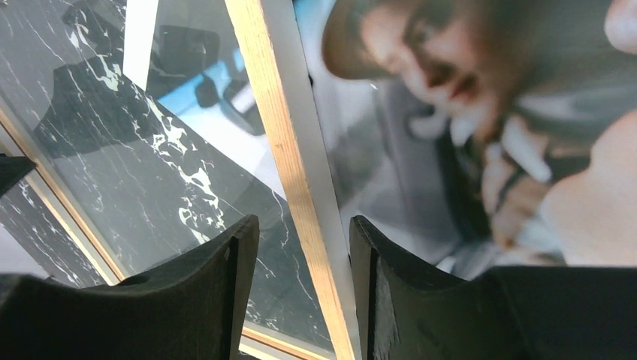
The distance from the gripper fingertips to the pane at (158, 154) is what, in inches? -> 5 inches
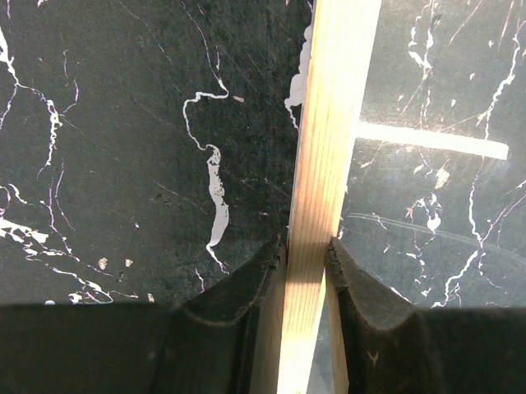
The distance from the gripper fingertips to the wood strip at (344, 20) is what, in inches? -> 3 inches
